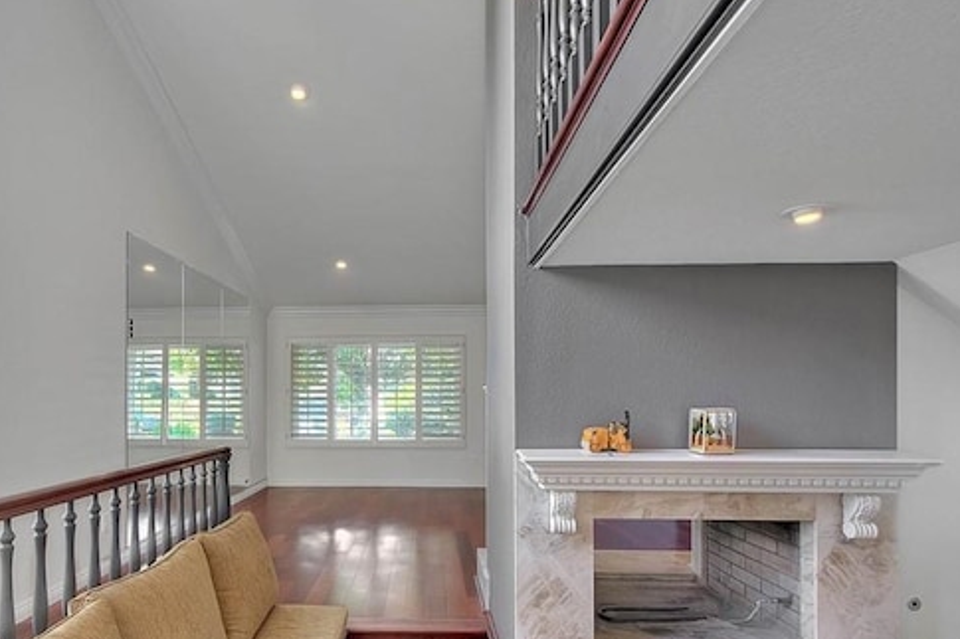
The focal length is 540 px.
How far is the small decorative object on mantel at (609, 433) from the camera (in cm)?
211.9
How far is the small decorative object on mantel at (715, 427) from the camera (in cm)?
211.9
